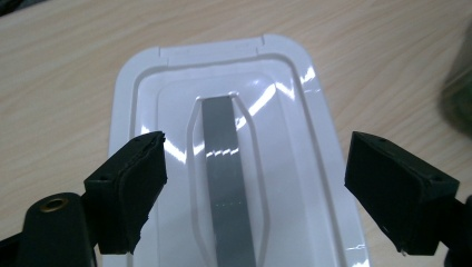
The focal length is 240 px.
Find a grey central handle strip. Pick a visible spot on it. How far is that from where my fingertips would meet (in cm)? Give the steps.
Where the fingertips would meet: at (256, 149), depth ≈ 11.4 cm
Grey central handle strip: at (228, 201), depth ≈ 15.8 cm
Forward = object depth - fingertip depth = 15.8 - 11.4 = 4.4 cm
Right of the fingertips ≈ -1.4 cm
Down from the fingertips ≈ 3.7 cm
Total distance = √(forward² + right² + down²) = √(4.4² + (-1.4)² + 3.7²) = 5.9 cm
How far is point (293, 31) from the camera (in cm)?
22.9
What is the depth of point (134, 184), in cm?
7.1
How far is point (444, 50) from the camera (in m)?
0.218
